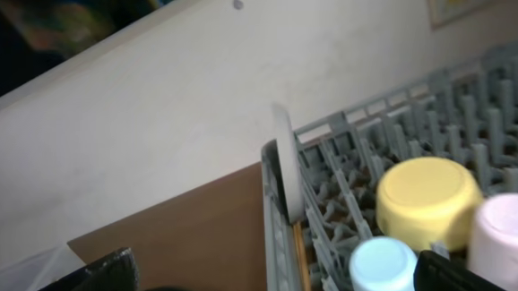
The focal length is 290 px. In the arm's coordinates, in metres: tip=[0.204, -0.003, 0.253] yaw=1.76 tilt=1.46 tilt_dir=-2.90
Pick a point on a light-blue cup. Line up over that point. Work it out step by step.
Light-blue cup: at (383, 259)
Spot straight below the gripper: below the picture
Error right in the picture ~ 0.032 m
Error up in the picture ~ 0.105 m
Picture right, in the arm's axes = (cos(yaw), sin(yaw)) = (cos(1.76), sin(1.76)) = (-0.188, 0.982)
Picture up, in the arm's axes = (-sin(yaw), cos(yaw)) = (-0.982, -0.188)
Move = error right * picture right + error up * picture up = 0.032 * (-0.188, 0.982) + 0.105 * (-0.982, -0.188) = (-0.109, 0.012) m
New position = tip + move = (0.204, -0.003) + (-0.109, 0.012) = (0.095, 0.009) m
Length of the move = sqrt((-0.109)**2 + 0.012**2) = 0.110 m
Lined up before moving (within 0.02 m)? 0.110 >= 0.02, so no
